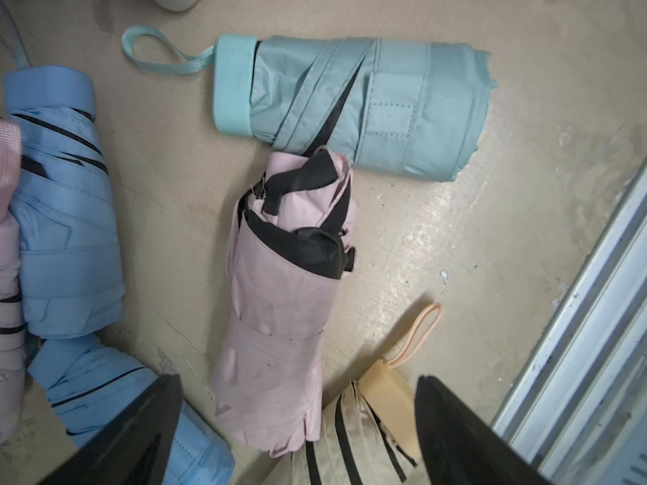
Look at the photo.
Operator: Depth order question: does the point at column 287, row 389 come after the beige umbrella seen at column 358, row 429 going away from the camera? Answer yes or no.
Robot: no
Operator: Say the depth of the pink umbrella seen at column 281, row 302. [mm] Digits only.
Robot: 139
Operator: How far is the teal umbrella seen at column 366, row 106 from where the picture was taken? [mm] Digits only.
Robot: 150
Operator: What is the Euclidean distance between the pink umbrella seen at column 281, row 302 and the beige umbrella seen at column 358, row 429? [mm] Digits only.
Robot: 108
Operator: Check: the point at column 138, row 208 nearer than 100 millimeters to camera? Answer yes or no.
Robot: no
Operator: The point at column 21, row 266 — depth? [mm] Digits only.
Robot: 146
